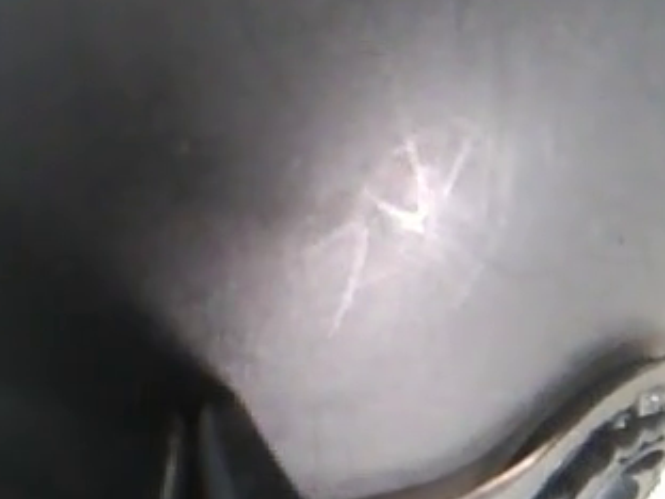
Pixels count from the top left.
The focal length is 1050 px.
1. Checking: how far is the spot at (x=58, y=220) from my camera right now?
Options: 1 cm | 2 cm | 11 cm | 5 cm
11 cm
2. Measure how far the spot at (x=280, y=451) and the spot at (x=574, y=82) are from each other.
Options: 6 cm | 3 cm
6 cm
3. the depth at the spot at (x=617, y=329)?
Options: 21 cm | 15 cm
15 cm
